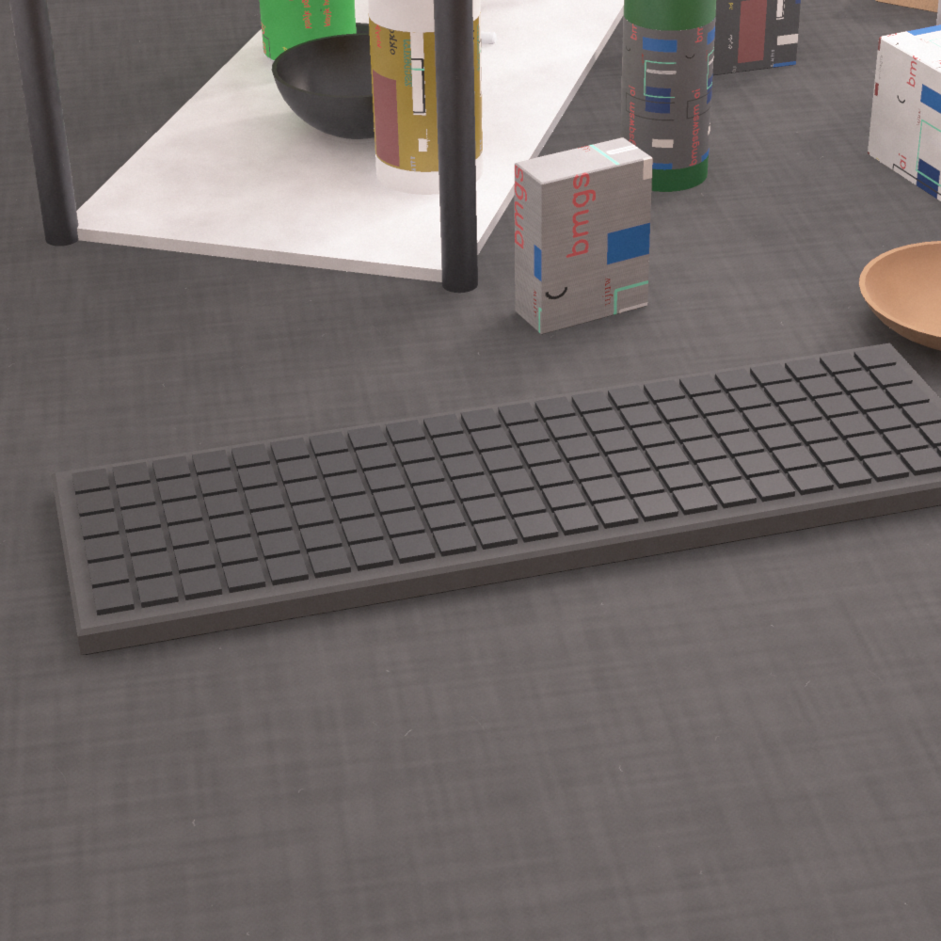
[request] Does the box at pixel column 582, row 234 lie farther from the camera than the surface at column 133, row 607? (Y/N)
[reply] Y.
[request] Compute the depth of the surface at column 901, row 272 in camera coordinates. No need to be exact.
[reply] 43 inches.
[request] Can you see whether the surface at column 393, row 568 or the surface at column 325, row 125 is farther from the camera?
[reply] The surface at column 325, row 125.
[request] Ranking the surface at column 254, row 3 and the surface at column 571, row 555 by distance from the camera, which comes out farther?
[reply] The surface at column 254, row 3.
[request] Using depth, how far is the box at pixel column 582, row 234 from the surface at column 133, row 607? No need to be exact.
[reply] 13 inches.
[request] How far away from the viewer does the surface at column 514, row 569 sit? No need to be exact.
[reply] 35 inches.
